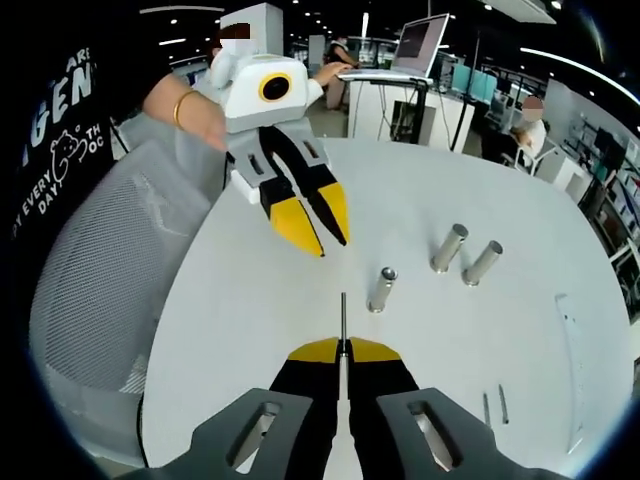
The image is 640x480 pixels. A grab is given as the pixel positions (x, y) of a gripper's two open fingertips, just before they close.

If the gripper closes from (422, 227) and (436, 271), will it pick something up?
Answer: No

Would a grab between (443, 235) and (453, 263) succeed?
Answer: Yes

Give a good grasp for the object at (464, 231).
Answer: [[434, 248], [463, 250]]

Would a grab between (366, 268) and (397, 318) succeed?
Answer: Yes

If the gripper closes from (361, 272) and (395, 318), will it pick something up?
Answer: Yes

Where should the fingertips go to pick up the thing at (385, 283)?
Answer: [[363, 284], [399, 300]]

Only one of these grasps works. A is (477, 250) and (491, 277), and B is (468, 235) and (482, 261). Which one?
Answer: A

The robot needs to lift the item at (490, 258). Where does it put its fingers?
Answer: [[471, 251], [494, 275]]

